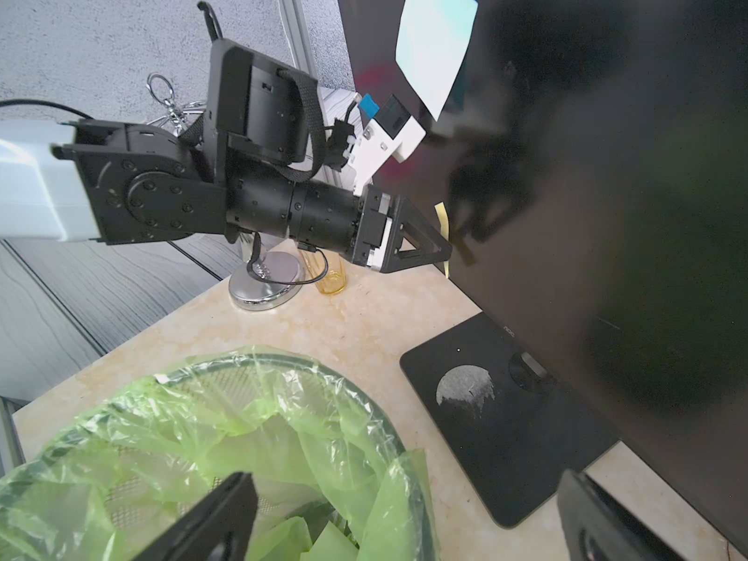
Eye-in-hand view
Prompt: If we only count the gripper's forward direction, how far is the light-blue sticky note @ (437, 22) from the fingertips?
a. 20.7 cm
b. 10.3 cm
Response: a.

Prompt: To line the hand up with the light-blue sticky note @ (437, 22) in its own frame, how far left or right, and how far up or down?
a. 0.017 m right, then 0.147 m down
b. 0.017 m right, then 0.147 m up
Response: b.

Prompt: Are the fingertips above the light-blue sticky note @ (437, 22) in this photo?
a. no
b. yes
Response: a.

